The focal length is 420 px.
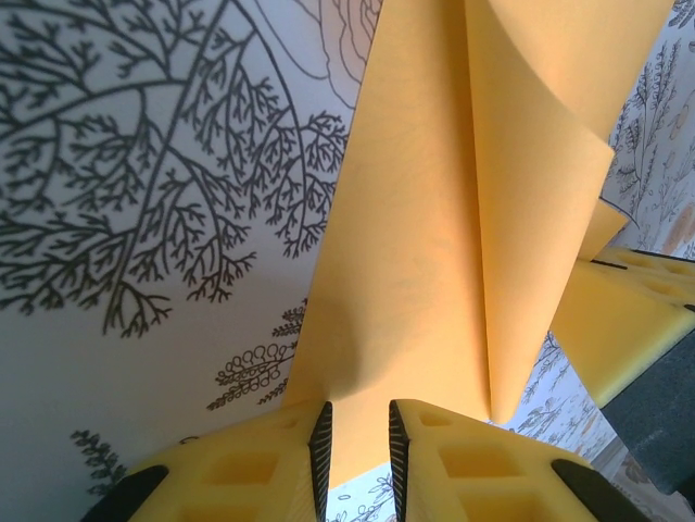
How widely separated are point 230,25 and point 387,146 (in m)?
0.03

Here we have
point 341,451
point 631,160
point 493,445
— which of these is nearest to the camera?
point 493,445

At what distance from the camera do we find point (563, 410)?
0.811ft

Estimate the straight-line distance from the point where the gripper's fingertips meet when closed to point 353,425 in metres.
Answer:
0.01

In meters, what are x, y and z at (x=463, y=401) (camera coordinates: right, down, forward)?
(0.036, 0.045, 0.136)

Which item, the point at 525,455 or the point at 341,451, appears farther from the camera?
the point at 341,451

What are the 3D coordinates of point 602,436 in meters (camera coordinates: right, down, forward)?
(0.242, 0.169, 0.405)

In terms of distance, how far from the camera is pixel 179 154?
52 mm

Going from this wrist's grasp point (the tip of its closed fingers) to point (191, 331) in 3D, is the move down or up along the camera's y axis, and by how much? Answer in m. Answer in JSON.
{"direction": "up", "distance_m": 0.024}

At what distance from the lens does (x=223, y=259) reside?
62 millimetres

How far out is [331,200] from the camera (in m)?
0.07

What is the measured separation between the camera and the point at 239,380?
74 millimetres

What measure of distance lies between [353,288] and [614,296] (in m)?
0.08

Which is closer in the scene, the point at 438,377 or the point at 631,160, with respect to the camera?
the point at 438,377

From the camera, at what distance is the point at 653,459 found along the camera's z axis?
0.12 meters

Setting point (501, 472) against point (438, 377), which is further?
point (438, 377)

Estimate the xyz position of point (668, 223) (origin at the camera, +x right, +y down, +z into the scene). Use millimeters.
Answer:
(171, -21, 226)

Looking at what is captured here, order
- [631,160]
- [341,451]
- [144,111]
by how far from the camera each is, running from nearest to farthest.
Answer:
[144,111] → [341,451] → [631,160]

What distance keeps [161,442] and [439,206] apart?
0.220 ft

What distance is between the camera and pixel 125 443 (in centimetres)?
6.4

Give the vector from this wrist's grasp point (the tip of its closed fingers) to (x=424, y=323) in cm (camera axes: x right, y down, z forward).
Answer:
(1.6, -1.9, 0.9)

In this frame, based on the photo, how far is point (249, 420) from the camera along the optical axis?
79 millimetres

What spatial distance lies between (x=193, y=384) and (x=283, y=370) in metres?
0.02

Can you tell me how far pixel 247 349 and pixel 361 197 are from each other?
33mm

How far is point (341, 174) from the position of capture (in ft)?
0.23

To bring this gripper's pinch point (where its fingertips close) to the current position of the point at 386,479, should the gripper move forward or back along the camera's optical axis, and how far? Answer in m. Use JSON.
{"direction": "forward", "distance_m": 0.036}

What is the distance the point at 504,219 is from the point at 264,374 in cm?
5.8
